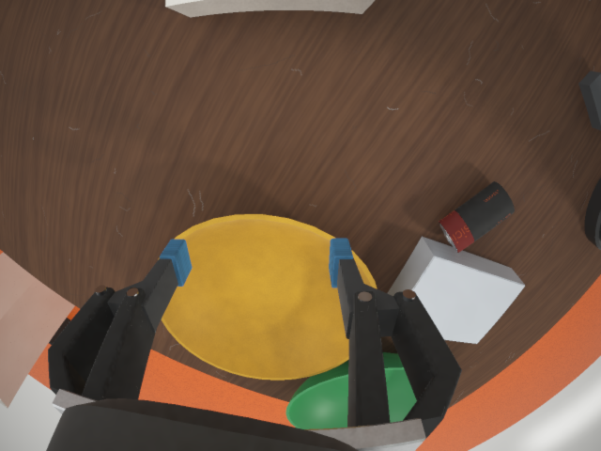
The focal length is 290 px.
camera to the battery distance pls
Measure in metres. 0.164
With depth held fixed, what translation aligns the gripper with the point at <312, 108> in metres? right 0.027, then up 0.057
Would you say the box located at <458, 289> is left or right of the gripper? right
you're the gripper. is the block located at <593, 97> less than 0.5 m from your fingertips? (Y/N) Y.
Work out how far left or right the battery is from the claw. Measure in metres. right 0.133
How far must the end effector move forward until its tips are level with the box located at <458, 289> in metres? 0.036
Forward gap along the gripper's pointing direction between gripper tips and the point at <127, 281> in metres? 0.069
